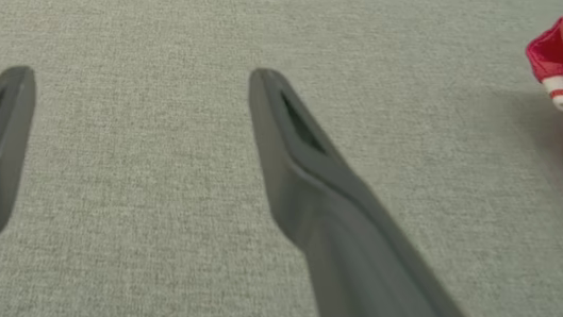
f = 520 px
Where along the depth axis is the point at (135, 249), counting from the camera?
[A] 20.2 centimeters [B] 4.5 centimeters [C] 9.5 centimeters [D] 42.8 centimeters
A
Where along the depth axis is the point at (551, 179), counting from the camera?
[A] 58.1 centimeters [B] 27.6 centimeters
B
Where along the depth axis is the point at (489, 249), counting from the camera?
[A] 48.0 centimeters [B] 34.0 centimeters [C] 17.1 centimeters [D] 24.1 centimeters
D
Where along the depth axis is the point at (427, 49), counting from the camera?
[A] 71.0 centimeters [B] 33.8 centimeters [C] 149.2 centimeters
B
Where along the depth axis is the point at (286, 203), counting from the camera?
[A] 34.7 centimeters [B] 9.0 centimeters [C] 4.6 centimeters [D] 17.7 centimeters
B
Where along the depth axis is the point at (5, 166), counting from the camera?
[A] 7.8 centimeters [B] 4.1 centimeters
A
